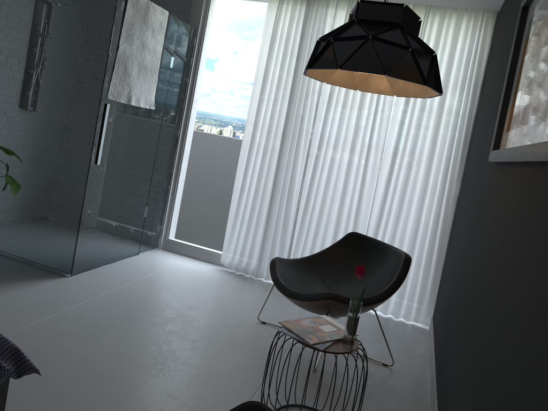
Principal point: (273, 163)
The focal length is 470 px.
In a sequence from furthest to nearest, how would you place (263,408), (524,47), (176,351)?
(176,351) → (524,47) → (263,408)

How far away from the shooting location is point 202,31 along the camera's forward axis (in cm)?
440

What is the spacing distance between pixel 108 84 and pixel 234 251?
179cm

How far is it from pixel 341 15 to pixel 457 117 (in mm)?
1260

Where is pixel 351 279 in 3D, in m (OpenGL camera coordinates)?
(0.54, -0.80, -3.26)

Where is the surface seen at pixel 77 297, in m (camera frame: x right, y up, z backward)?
(-1.28, -0.87, -3.07)

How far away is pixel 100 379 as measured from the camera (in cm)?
221

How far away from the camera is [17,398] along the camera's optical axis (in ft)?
6.45

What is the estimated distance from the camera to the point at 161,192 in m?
4.37

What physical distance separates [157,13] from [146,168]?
4.21 ft

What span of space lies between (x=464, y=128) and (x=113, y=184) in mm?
2748

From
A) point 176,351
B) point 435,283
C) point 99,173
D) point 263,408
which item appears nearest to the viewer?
point 263,408

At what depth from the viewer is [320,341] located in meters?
2.02

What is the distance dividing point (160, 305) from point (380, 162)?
2.00m

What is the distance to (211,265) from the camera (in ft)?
14.1

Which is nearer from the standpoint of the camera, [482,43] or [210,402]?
[210,402]

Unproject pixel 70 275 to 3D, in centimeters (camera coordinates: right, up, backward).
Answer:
(-146, -81, -340)

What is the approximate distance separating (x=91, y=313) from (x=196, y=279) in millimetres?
1093

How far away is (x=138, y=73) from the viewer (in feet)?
12.0

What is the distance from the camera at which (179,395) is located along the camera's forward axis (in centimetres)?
221

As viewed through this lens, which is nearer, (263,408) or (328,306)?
(263,408)

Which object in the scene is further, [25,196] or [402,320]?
[402,320]

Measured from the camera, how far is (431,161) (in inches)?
145
